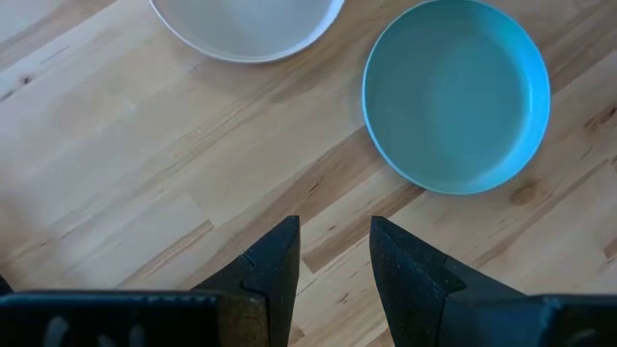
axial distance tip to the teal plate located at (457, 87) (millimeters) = 229
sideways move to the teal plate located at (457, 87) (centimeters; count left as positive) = -13.7
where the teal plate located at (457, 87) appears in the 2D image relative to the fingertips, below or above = above
